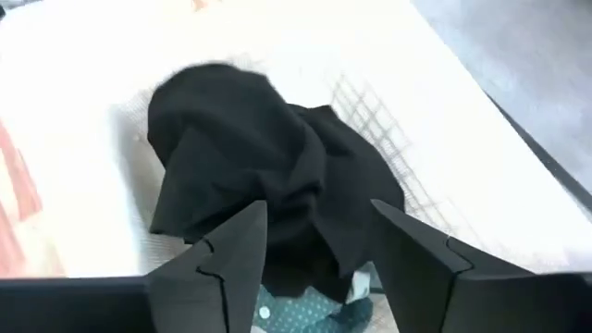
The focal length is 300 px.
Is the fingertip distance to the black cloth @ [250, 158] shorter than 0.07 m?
no

